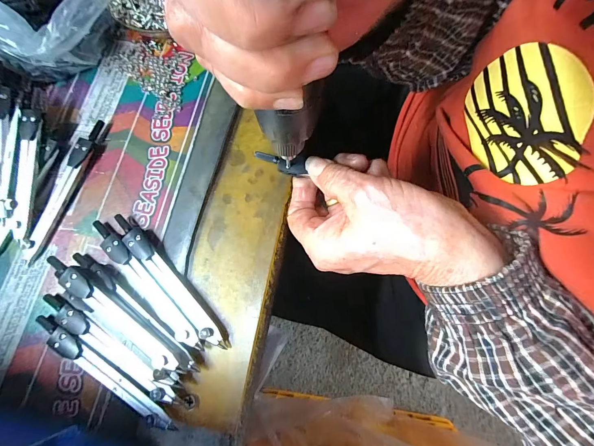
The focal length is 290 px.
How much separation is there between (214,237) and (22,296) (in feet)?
0.458

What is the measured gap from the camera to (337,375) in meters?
0.761

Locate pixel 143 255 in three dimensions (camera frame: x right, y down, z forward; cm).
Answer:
(-10.2, 2.1, 19.4)

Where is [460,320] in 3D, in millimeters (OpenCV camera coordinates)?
(83, 50, 150)

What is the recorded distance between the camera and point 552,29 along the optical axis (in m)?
0.146

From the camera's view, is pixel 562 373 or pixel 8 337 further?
pixel 8 337

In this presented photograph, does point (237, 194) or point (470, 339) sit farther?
point (237, 194)

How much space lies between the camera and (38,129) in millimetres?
218

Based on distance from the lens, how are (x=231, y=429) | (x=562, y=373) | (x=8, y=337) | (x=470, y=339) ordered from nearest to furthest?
(x=562, y=373)
(x=470, y=339)
(x=231, y=429)
(x=8, y=337)

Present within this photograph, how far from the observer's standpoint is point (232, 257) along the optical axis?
0.199 meters

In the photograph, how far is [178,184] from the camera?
21.3 cm

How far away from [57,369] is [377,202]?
9.00 inches

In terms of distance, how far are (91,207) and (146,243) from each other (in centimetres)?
6.0

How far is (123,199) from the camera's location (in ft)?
0.709

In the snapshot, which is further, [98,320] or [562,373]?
[98,320]

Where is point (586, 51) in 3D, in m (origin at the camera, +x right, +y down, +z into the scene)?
(0.134, -0.079, 0.136)

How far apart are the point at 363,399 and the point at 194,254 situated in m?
0.449

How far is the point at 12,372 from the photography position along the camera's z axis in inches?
7.51

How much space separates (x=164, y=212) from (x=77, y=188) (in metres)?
0.075

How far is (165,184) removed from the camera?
21.6cm

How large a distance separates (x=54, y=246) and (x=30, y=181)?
0.176 ft

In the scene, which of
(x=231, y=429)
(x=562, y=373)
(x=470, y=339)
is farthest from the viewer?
(x=231, y=429)

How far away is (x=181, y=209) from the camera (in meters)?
0.207
